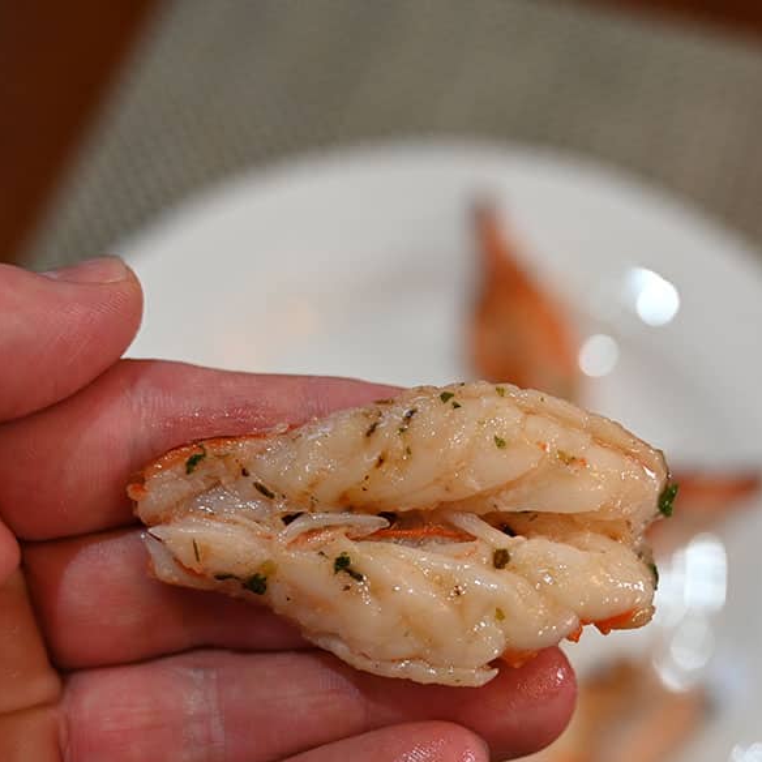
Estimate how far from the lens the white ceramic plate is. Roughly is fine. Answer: 48 cm
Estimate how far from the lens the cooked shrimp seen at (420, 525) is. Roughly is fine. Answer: 33 cm
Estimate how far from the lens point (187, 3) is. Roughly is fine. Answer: 59 cm
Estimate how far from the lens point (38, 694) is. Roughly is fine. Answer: 35 cm
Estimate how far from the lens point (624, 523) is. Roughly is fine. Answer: 33 cm
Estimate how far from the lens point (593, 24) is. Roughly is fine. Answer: 60 cm
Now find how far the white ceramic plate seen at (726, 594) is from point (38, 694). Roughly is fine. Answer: 21 cm
